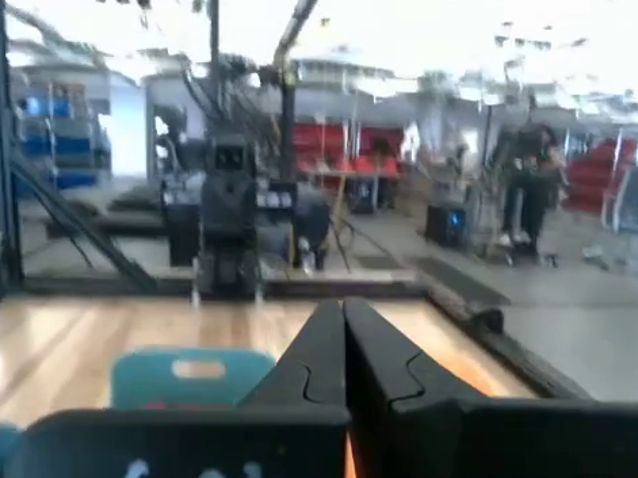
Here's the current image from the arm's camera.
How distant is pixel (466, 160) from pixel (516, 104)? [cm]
The estimated distance from pixel (466, 160) to pixel (516, 104) is 72.9 centimeters.
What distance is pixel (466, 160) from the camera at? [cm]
Pixel (466, 160) has a depth from the camera of 489.7 centimeters.
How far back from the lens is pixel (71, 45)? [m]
Pixel (71, 45) appears at a camera distance of 4.552 meters.
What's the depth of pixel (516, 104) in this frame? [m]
The camera sees pixel (516, 104) at a depth of 4.657 meters.
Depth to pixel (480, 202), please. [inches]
The range from the camera to pixel (480, 202) is 193.8 inches.
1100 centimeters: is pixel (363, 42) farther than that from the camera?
no
